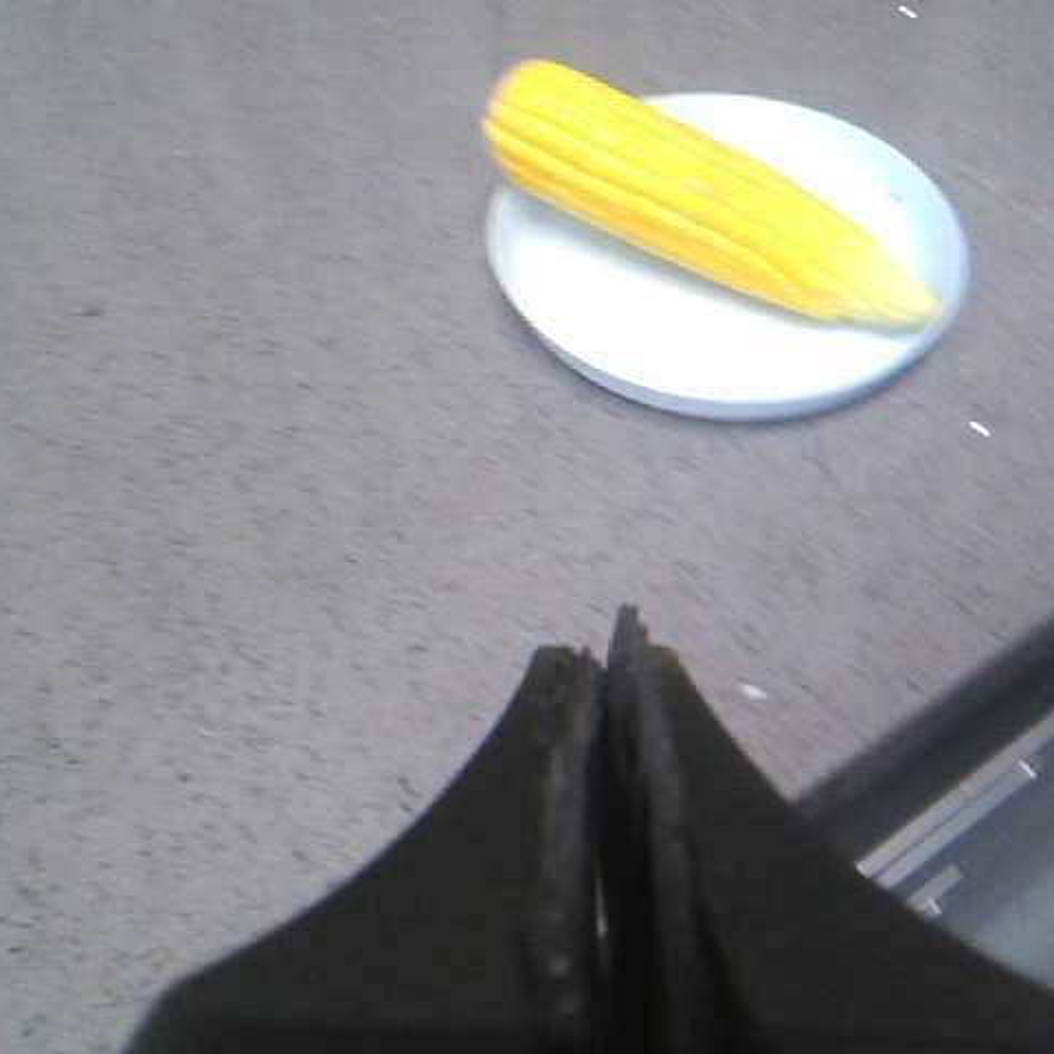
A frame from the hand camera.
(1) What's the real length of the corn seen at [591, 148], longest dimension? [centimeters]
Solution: 18.5 centimetres.
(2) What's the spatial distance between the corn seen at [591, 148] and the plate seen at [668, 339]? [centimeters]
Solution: 7.6 centimetres.
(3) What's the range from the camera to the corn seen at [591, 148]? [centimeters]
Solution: 40.0 centimetres.
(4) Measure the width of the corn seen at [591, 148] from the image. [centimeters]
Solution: 4.6 centimetres.
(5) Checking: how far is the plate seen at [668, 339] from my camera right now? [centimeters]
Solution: 40.8 centimetres.
